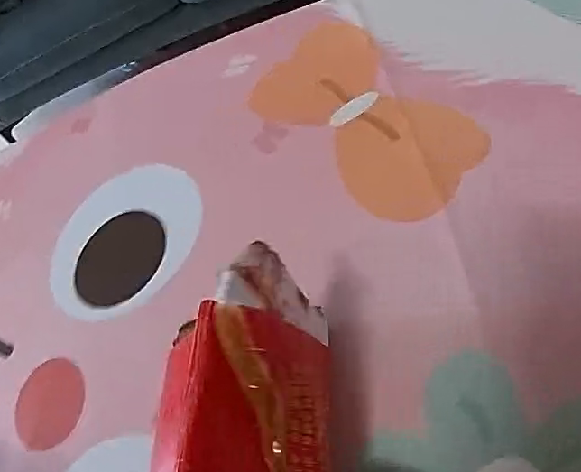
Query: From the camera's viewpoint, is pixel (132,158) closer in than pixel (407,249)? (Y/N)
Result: N
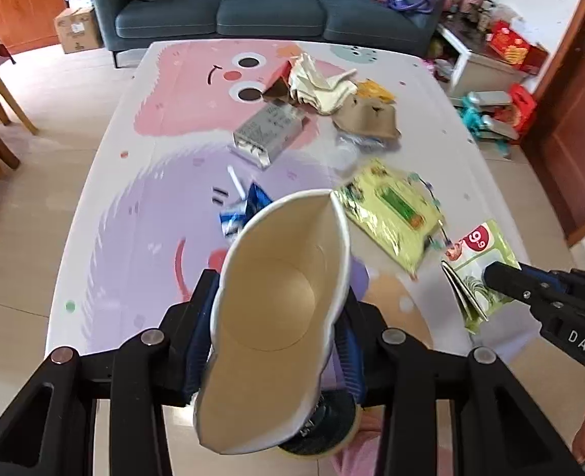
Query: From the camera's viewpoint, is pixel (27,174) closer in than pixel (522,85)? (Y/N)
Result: Y
